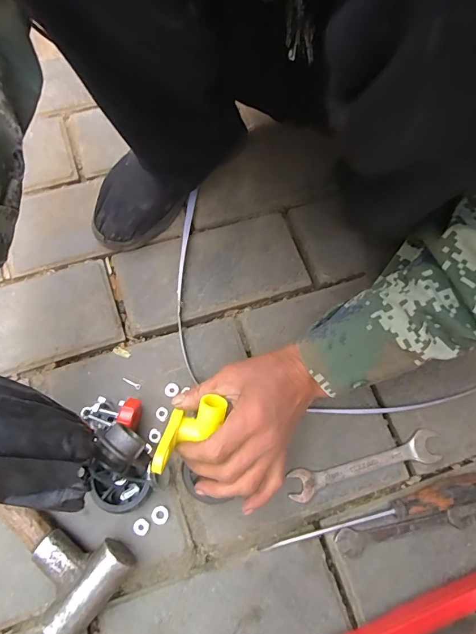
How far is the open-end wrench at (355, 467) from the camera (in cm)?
43.3
